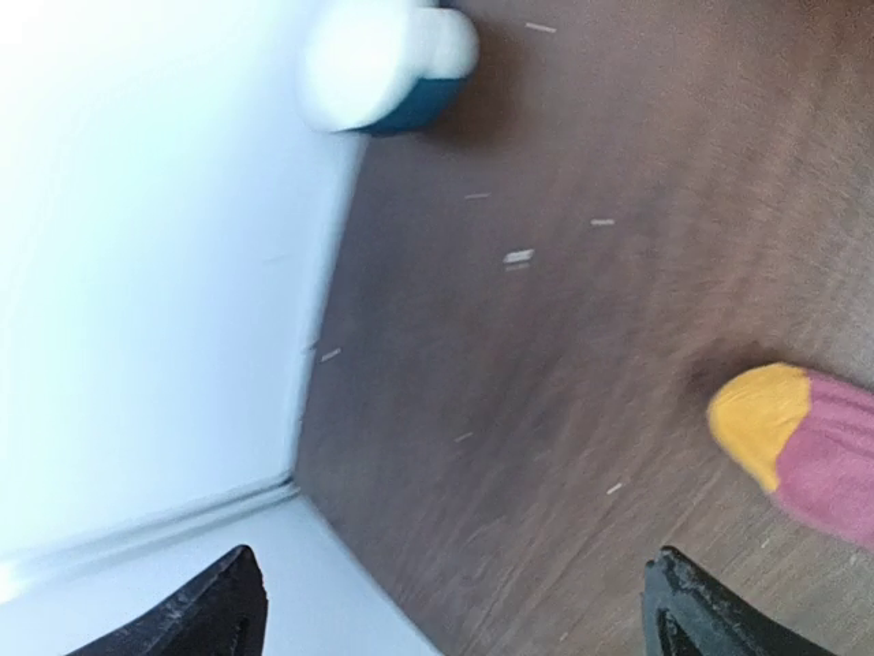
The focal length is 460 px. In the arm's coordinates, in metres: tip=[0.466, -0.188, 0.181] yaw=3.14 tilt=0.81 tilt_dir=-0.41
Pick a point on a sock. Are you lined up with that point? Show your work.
Sock: at (794, 424)
Spot straight below the gripper: (675, 419)
Offset right in the image ~ 0.059 m
Offset up in the image ~ 0.009 m
Image right, in the arm's axes = (cos(yaw), sin(yaw)) = (cos(3.14), sin(3.14)) = (-1.000, 0.002)
Image up, in the arm's axes = (-sin(yaw), cos(yaw)) = (-0.002, -1.000)
Move = offset right * image right + offset up * image up = 0.059 * (-1.000, 0.002) + 0.009 * (-0.002, -1.000) = (-0.059, -0.009) m
New position = tip + move = (0.466, -0.188) + (-0.059, -0.009) = (0.407, -0.197) m
Length of the move = sqrt((-0.059)**2 + (-0.009)**2) = 0.060 m
Lined up (within 0.02 m)? 0.060 >= 0.02, so no
